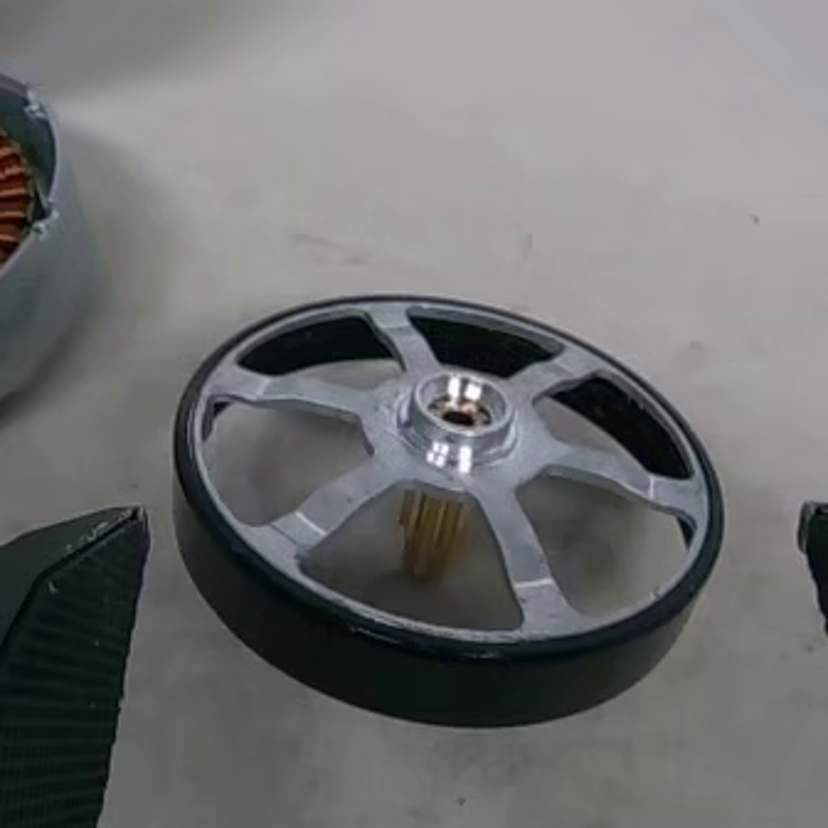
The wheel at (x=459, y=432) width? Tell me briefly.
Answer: Measured across, the wheel at (x=459, y=432) comes to 0.077 metres.
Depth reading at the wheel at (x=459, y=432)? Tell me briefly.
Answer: In camera coordinates, the wheel at (x=459, y=432) has a depth of 0.141 metres.
